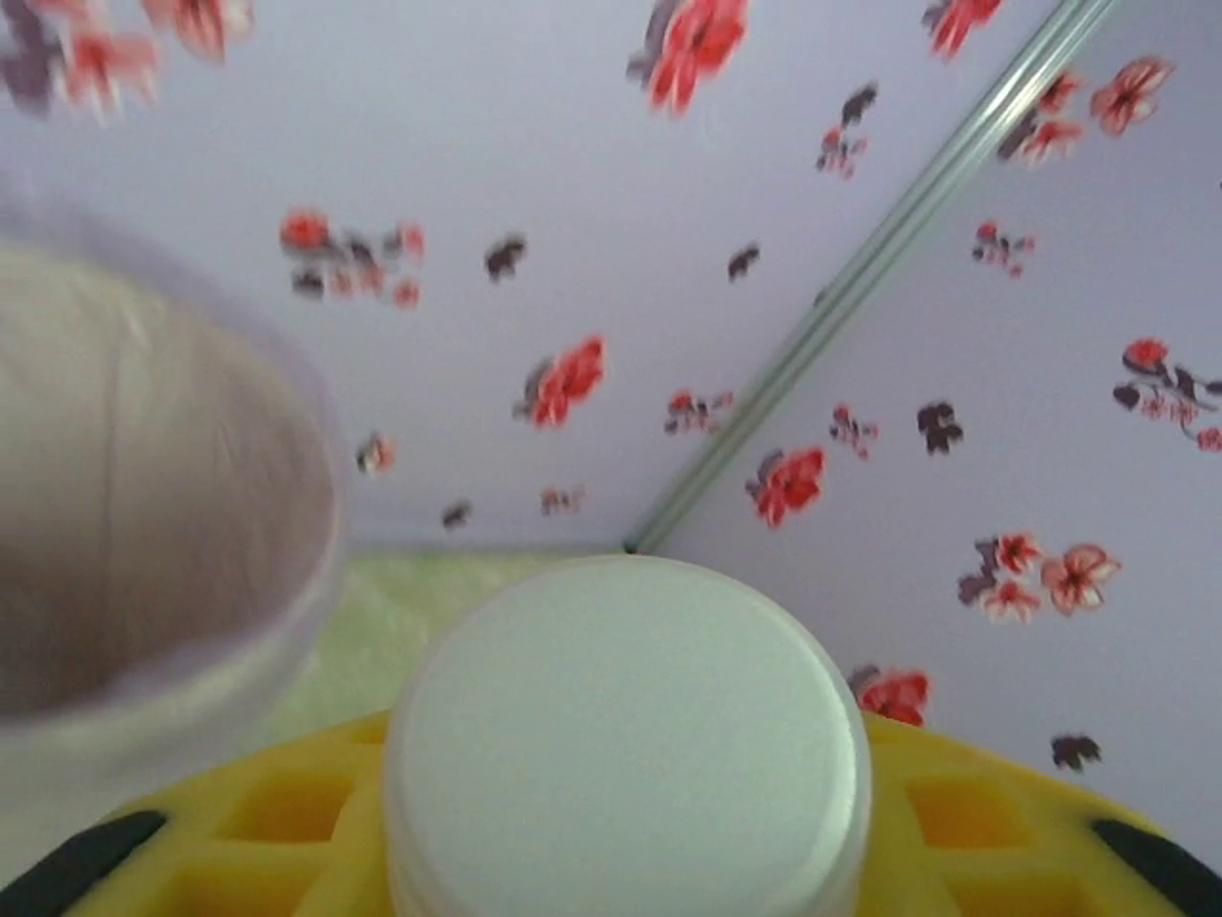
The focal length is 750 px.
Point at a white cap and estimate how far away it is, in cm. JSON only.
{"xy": [631, 740], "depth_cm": 6.3}
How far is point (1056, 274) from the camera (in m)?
0.73
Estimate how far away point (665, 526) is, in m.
1.03
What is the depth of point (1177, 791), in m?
0.63
